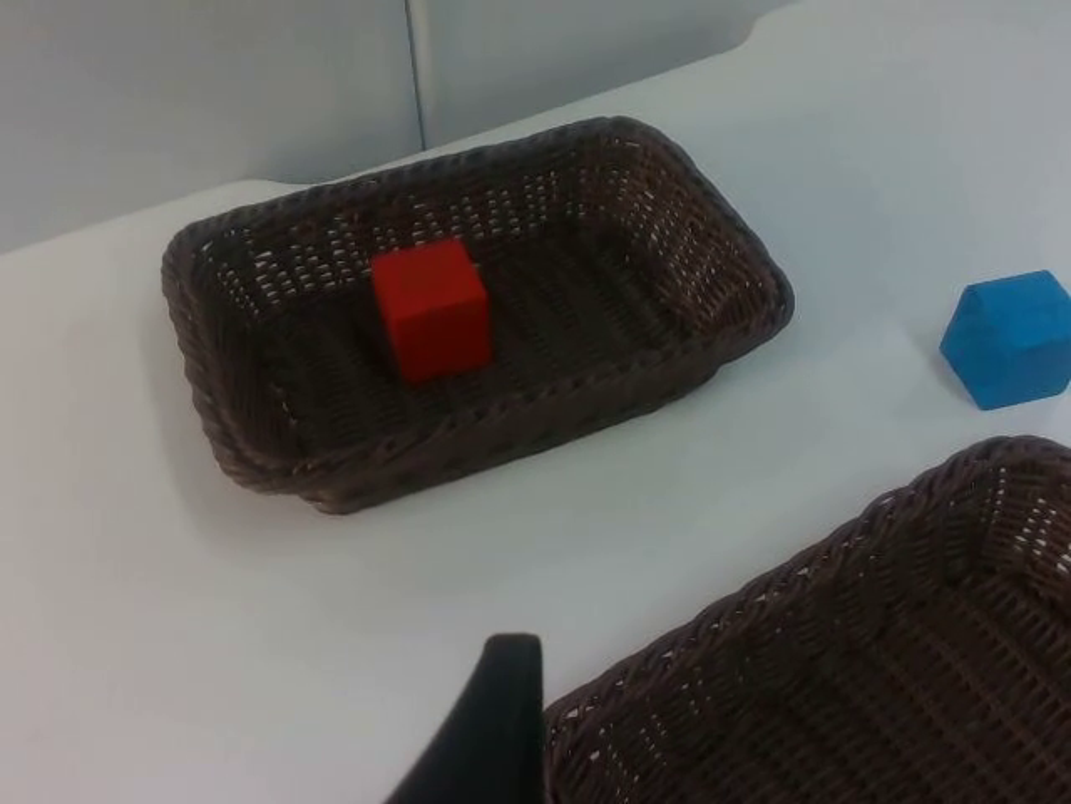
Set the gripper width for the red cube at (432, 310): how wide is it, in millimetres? approx. 52 millimetres
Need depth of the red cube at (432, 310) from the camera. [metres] approx. 0.507 metres
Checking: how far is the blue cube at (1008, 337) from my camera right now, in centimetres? approx. 52.5 centimetres
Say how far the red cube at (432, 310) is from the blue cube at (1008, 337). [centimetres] approx. 29.1 centimetres
